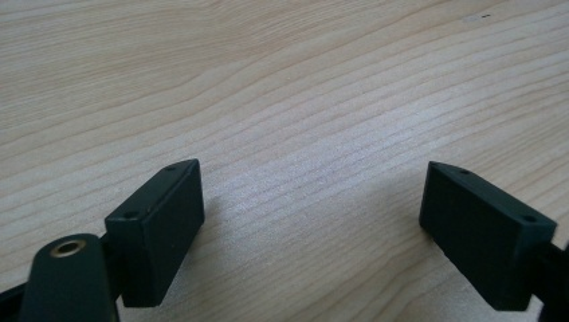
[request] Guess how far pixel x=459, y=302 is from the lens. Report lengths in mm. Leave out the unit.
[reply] 96
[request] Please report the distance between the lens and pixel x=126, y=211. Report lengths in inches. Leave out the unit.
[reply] 2.4
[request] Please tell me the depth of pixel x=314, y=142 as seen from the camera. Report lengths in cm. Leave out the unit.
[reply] 12.3
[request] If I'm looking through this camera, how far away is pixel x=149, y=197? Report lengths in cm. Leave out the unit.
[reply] 6.7
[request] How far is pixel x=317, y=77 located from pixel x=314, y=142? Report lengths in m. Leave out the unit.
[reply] 0.036
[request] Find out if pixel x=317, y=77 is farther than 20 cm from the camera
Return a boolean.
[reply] False
